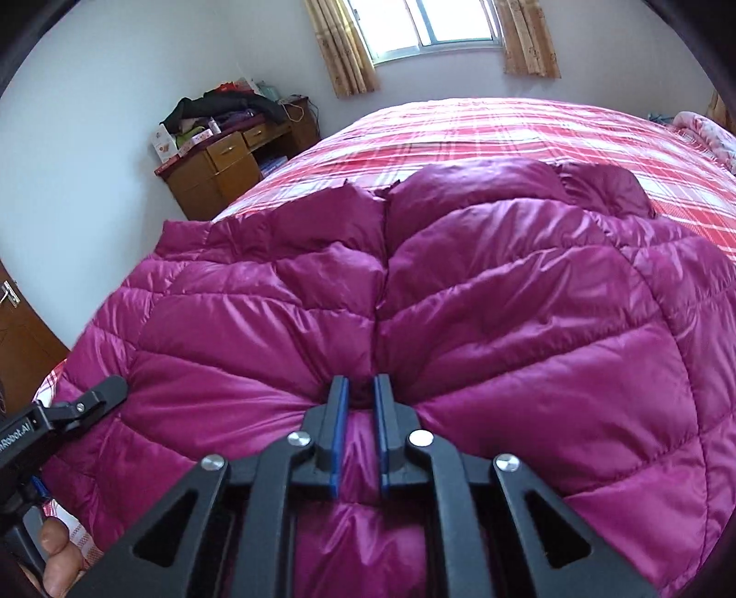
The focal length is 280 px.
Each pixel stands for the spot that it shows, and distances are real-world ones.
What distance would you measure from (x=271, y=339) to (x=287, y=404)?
32 millimetres

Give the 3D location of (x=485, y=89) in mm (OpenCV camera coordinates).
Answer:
(851, -1517, 1314)

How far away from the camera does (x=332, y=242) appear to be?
0.520ft

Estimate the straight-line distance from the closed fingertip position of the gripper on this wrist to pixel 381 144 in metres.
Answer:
0.49

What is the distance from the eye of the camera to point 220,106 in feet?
4.29

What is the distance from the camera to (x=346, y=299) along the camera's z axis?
135mm

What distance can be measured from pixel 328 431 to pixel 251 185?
5.867 feet

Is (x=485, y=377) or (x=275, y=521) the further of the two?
(x=485, y=377)

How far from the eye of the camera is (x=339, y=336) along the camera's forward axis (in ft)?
0.42

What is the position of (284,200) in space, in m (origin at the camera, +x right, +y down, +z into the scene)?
(-0.103, -0.158, 0.363)

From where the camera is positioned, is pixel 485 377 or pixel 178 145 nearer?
pixel 485 377

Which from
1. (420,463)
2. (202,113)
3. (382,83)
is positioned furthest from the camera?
(382,83)

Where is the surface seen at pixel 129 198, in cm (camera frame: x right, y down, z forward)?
(-149.0, -75.0, 127.2)

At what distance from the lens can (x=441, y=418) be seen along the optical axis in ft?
0.31

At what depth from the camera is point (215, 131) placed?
1248 millimetres

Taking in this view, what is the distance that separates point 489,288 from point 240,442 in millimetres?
116

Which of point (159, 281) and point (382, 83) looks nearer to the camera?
point (159, 281)

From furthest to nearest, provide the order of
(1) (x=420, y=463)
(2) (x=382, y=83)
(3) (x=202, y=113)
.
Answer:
(2) (x=382, y=83) > (3) (x=202, y=113) > (1) (x=420, y=463)

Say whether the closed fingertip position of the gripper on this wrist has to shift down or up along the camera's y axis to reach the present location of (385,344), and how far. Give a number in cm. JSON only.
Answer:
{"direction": "up", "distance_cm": 2.4}

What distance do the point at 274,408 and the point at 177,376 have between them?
5.3cm

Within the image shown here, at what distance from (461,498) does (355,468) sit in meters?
0.04

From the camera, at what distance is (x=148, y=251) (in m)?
1.48

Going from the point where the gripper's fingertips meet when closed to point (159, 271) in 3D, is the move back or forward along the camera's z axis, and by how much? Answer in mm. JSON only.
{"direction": "forward", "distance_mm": 40}

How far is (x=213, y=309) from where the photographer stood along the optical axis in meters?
0.13

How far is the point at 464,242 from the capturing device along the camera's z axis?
0.12m

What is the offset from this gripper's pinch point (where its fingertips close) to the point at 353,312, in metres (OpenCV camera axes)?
(-0.004, -0.037, 0.004)

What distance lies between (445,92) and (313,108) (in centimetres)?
108.1
